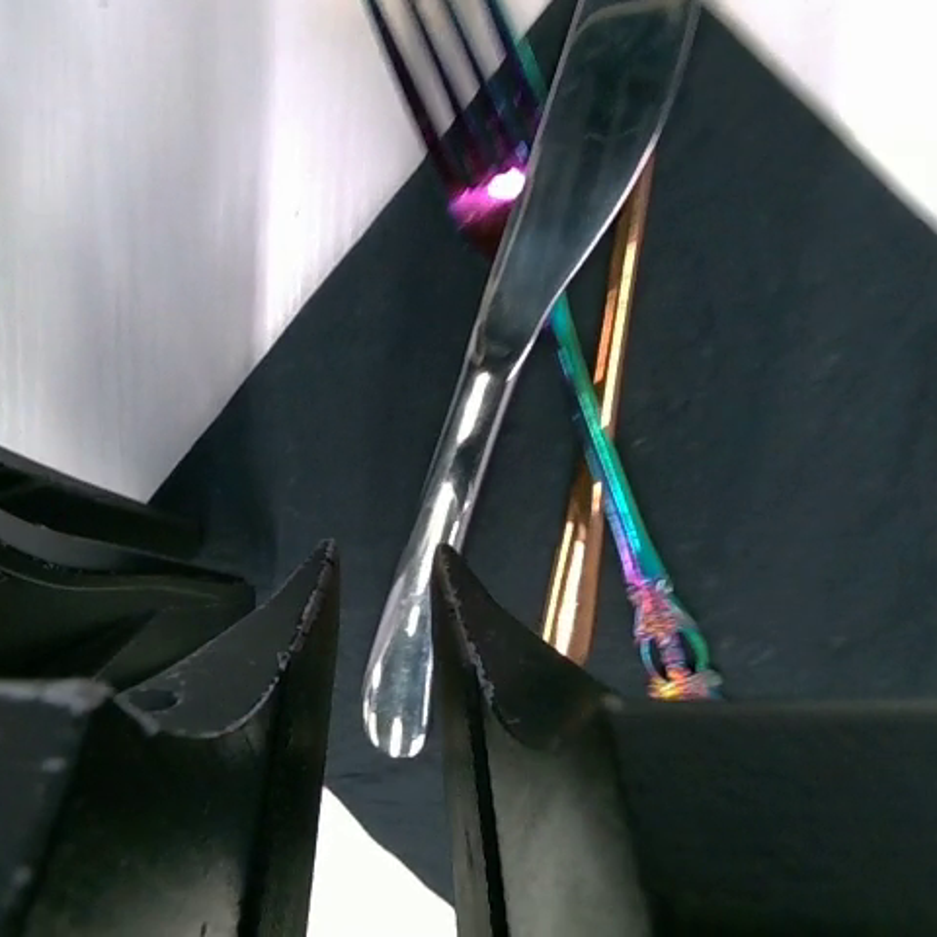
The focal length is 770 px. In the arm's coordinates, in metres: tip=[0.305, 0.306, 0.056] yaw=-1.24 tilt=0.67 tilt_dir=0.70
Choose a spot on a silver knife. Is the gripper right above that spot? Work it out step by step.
Silver knife: pixel (621, 63)
Spot straight below the gripper: (427, 506)
Gap right in the picture ≈ 0.038 m
Gap up in the picture ≈ 0.094 m
Picture right, in the arm's axes = (cos(yaw), sin(yaw)) = (cos(-1.24), sin(-1.24)) = (0.325, -0.946)
Picture up, in the arm's axes = (-sin(yaw), cos(yaw)) = (0.946, 0.325)
Move = gap right × picture right + gap up × picture up = 0.038 × (0.325, -0.946) + 0.094 × (0.946, 0.325) = (0.101, -0.005) m
Target = tip + move = (0.305, 0.306) + (0.101, -0.005) = (0.406, 0.301) m
Distance to move = √(0.101² + (-0.005)²) = 0.101 m
Lined up (within 0.02 m)? 0.101 ≥ 0.02, so no
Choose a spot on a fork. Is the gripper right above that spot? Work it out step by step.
Fork: pixel (479, 166)
Spot straight below the gripper: (427, 506)
Gap right in the picture ≈ 0.010 m
Gap up in the picture ≈ 0.076 m
Picture right, in the arm's axes = (cos(yaw), sin(yaw)) = (cos(-1.24), sin(-1.24)) = (0.325, -0.946)
Picture up, in the arm's axes = (-sin(yaw), cos(yaw)) = (0.946, 0.325)
Move = gap right × picture right + gap up × picture up = 0.010 × (0.325, -0.946) + 0.076 × (0.946, 0.325) = (0.075, 0.015) m
Target = tip + move = (0.305, 0.306) + (0.075, 0.015) = (0.380, 0.321) m
Distance to move = √(0.075² + 0.015²) = 0.076 m
Lined up (within 0.02 m)? 0.076 ≥ 0.02, so no
